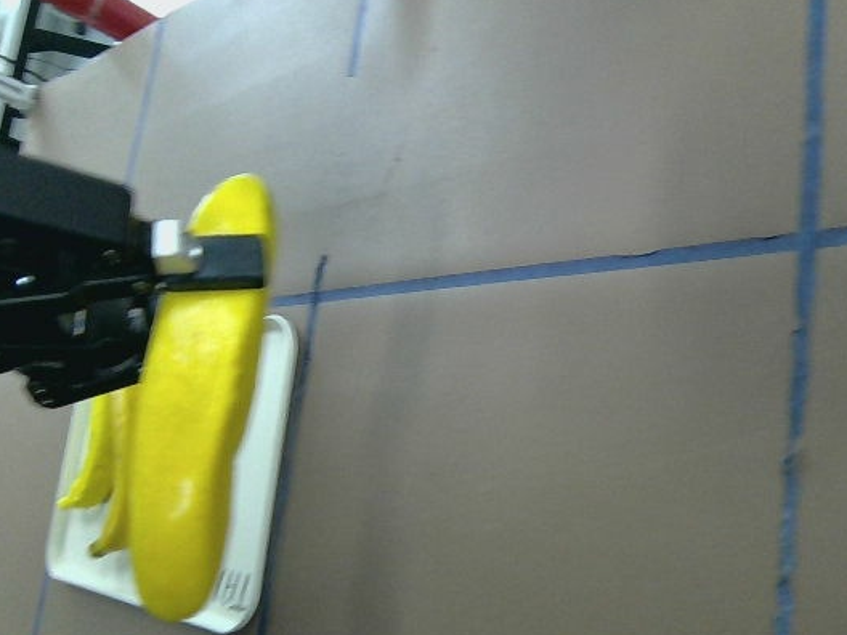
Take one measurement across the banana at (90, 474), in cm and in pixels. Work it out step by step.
Physical span ≈ 10.3 cm
Edges: (80, 507), (111, 416)
Span in pixels = √((111 − 80)² + (507 − 416)²) = 96 px
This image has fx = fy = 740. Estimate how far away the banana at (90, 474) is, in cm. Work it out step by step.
Depth = focal length × physical span ÷ span in pixels = 740 × 10.3 ÷ 96 = 79.4 cm
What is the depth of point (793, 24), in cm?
41.7
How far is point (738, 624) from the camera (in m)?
0.374
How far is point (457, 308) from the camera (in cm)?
53.2
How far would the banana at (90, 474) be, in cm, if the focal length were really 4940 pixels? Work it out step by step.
Depth = focal length × physical span ÷ span in pixels = 4940 × 10.3 ÷ 96 = 530.0 cm
